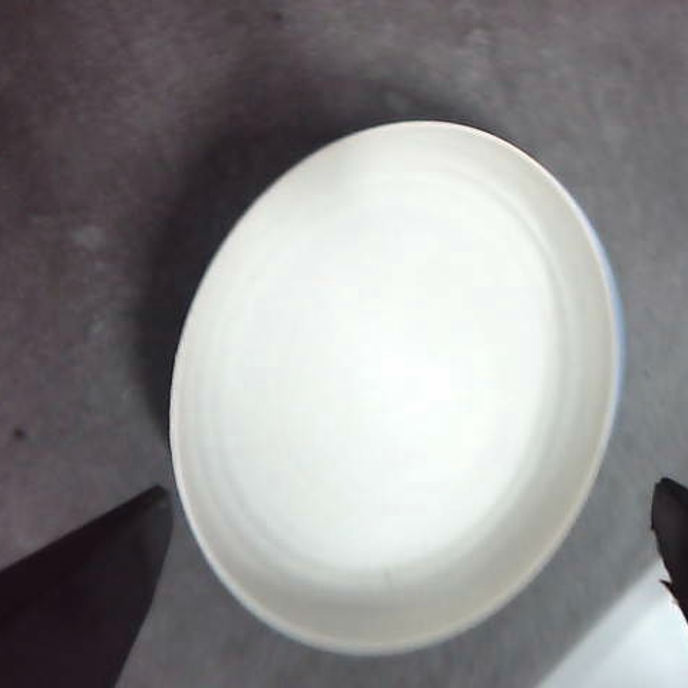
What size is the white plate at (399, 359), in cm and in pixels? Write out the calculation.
Physical size ≈ 20.6 cm
Edges: (309, 643), (479, 132)
Size in the image = sqrt((479 - 309)^2 + (643 - 132)^2) = 539 px
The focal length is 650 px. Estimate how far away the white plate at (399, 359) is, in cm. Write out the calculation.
Depth = focal length * physical size / size in the image = 650 * 20.6 / 539 = 24.8 cm
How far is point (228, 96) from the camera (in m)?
0.234
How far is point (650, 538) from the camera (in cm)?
37.7
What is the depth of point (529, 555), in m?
0.297
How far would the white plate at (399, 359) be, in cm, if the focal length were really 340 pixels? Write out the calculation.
Depth = focal length * physical size / size in the image = 340 * 20.6 / 539 = 13.0 cm
